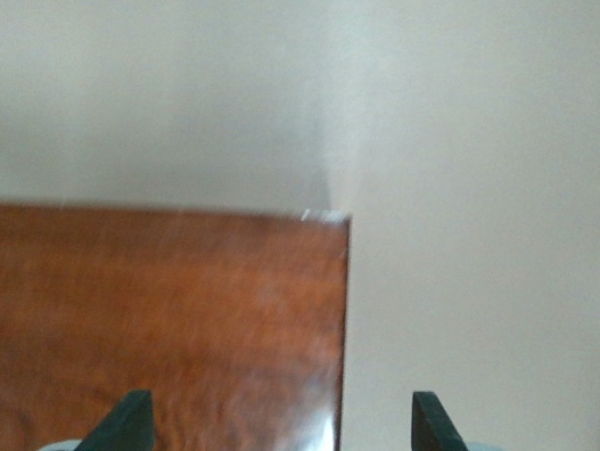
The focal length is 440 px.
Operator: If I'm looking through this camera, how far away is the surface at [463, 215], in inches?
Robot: 20.0 inches
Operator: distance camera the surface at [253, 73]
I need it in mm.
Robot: 526 millimetres
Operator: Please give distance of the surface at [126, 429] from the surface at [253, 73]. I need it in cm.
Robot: 46.4 centimetres
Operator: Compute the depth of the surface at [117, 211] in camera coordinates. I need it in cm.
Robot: 29.8 centimetres
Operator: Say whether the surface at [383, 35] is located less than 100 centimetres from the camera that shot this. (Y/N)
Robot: Y
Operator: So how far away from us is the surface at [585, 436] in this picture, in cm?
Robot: 48.3 centimetres
